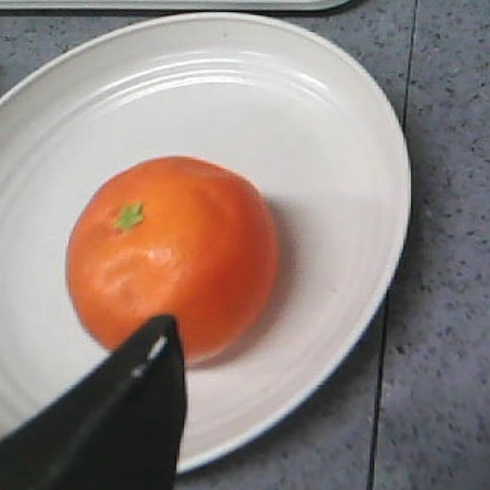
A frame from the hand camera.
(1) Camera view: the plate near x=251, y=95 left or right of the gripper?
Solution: Left, that's it.
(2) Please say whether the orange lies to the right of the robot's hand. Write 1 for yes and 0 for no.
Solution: 0
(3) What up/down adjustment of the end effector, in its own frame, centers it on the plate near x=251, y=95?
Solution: You'd move 2.2 cm down.
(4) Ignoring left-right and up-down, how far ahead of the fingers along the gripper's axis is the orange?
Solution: About 11.7 cm along the axis.
